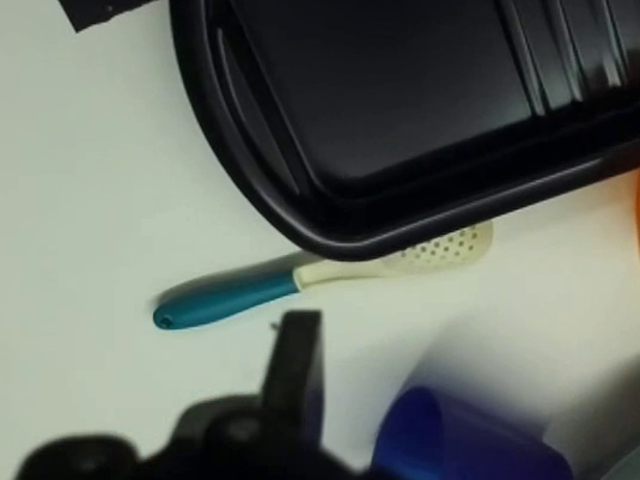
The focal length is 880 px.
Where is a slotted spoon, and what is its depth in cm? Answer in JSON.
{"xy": [459, 248], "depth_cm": 39.0}
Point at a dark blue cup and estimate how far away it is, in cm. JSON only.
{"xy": [455, 449], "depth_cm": 38.6}
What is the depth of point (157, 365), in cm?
43.4
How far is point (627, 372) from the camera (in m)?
0.435
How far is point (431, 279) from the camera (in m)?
0.411
